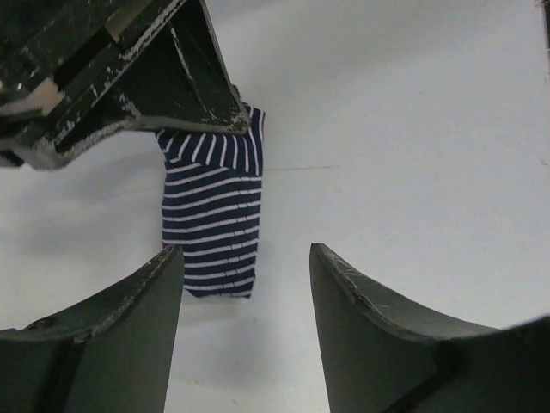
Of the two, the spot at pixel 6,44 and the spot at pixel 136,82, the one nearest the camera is the spot at pixel 6,44.
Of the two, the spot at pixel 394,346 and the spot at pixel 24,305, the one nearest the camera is the spot at pixel 394,346.
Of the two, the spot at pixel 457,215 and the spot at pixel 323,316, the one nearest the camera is the spot at pixel 323,316.
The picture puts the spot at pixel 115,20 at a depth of 12.9 centimetres.
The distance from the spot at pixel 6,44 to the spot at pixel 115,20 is 3.7 centimetres.
